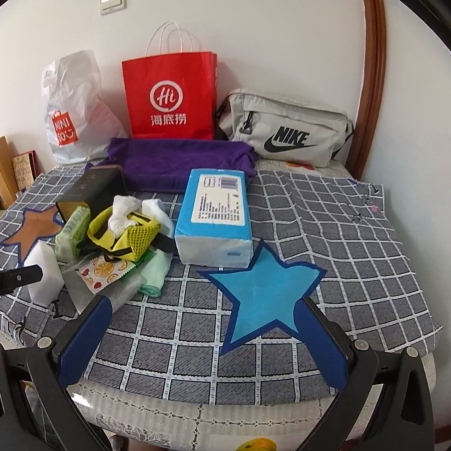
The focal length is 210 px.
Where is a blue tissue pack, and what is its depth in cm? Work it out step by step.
Pixel: (213, 227)
Edge pixels: (178, 216), (249, 219)
Span in pixels = sqrt((249 - 178)^2 + (219 - 216)^2) = 71 px
Physical span ≈ 8.6 cm
Depth = focal length * physical span / span in pixels = 210 * 8.6 / 71 = 25.4 cm
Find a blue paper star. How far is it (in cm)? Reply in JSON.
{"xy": [263, 293], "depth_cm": 24.0}
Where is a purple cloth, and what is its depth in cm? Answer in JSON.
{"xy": [153, 165], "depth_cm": 47.9}
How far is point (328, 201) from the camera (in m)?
0.388
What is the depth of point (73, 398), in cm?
14.5
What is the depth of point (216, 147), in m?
0.513
